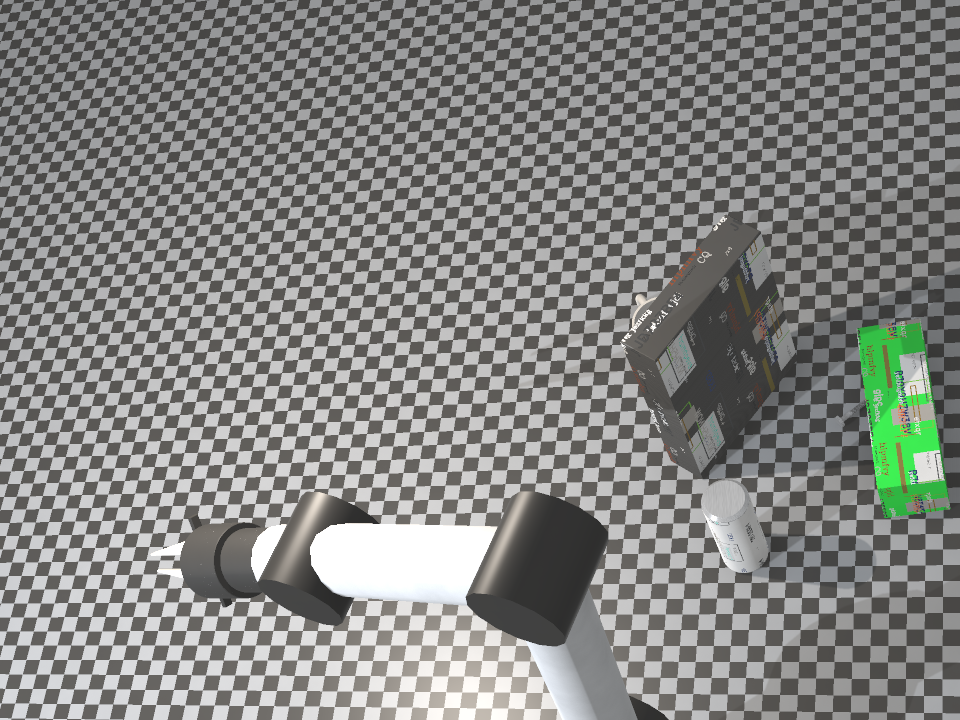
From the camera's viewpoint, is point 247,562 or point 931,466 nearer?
point 247,562

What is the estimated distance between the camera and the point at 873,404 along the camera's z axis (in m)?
2.220

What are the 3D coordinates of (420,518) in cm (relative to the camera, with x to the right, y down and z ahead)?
(-7.2, 19.2, 239.6)

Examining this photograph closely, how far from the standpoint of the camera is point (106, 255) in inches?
109.17

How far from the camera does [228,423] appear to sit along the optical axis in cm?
255.6

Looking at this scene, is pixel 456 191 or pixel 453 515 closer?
pixel 453 515

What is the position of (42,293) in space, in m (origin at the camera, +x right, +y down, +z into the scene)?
(-0.613, -0.093, 2.769)

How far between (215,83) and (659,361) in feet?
3.469

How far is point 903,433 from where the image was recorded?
7.185 feet

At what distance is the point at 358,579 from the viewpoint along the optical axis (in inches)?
69.96

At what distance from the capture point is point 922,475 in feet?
7.075

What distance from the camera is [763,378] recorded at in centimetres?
231.4

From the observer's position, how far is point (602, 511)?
2330mm

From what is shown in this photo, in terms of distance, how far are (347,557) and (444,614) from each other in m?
0.550

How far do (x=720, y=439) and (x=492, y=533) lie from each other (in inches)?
27.89

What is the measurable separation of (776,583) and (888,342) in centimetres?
30.5

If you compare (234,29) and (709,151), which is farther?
(234,29)
